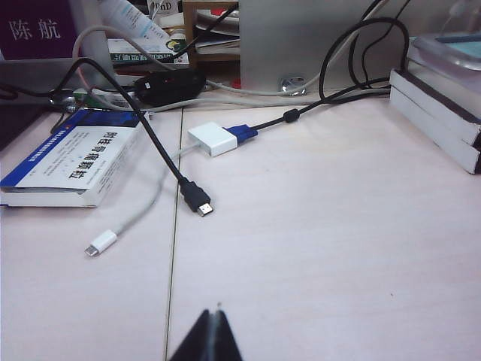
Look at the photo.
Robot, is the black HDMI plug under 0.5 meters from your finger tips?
yes
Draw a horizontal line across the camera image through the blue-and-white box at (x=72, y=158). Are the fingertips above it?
no
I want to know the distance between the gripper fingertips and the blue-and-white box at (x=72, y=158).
approx. 0.341 meters
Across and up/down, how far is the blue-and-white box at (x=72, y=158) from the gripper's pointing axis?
0.184 meters to the left, 0.081 meters down
